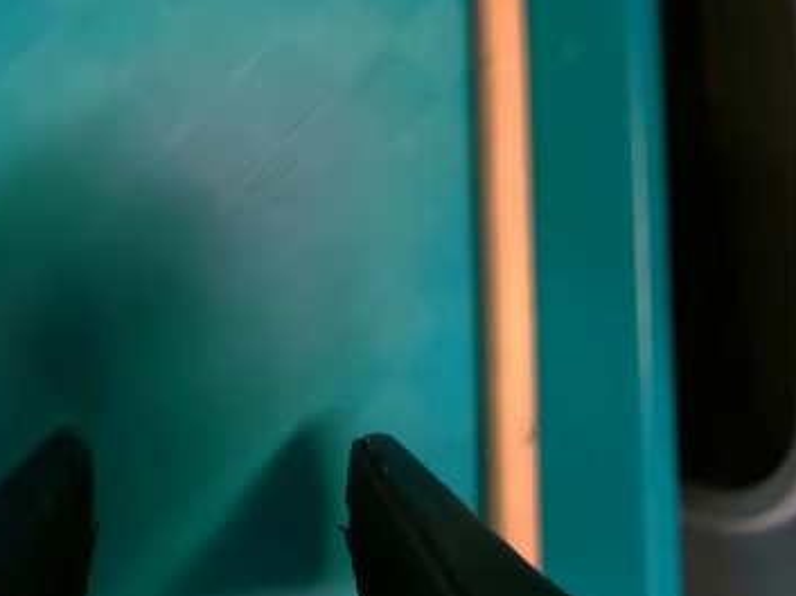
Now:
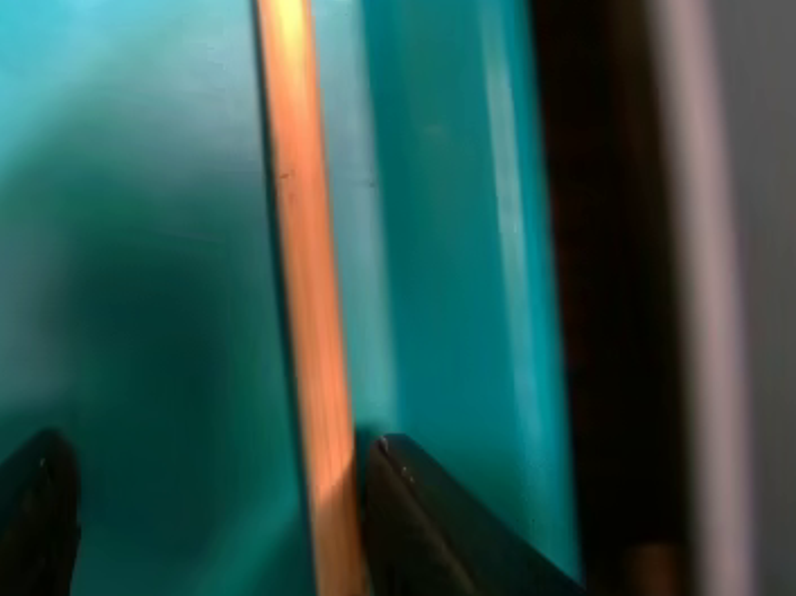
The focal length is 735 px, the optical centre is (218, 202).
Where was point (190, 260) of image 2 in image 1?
[359, 136]
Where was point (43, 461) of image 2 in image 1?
on the gripper
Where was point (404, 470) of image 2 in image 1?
on the gripper
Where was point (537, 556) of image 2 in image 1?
on the gripper
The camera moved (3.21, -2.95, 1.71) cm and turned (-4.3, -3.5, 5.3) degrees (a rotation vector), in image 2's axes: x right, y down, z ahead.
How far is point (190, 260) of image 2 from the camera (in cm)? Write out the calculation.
Match in image 1: (359, 136)
Lens distortion: small
Without the rotation = (359, 136) rotated by (4.3, 3.5, -5.3) degrees = (398, 63)
Shift in x = 398 - 190 = 208 px
Pixels from centre = 398 - 218 = 180 px
Depth = (focal length · move right - pixels from centre · move ahead) / shift = (735 · 3.21 - 180 · 1.71) / 208 = (2359.35 - 307.8) / 208 = 2051.55 / 208 = 9.9 cm
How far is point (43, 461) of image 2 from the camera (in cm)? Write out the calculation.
Match in image 1: it moves with the camera, so can't triangulate
Depth by eye ≈ 8.2 cm
